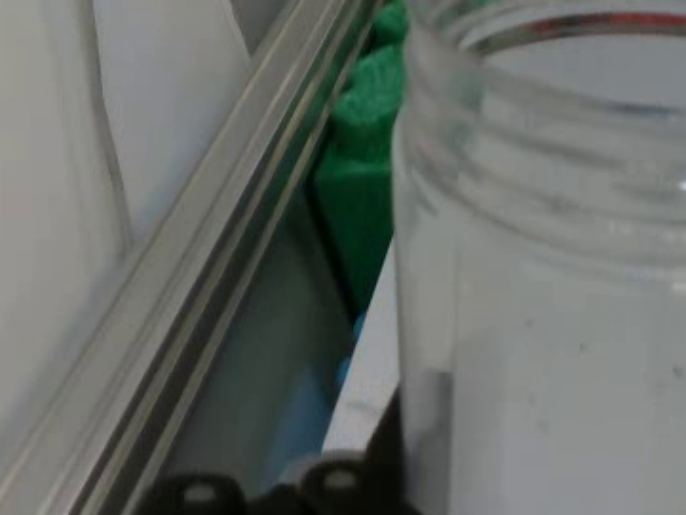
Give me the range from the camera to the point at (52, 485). 57.4 cm
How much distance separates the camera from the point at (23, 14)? 68.7 cm
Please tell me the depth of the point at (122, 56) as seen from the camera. 78.2 cm
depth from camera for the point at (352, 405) 54.7 cm
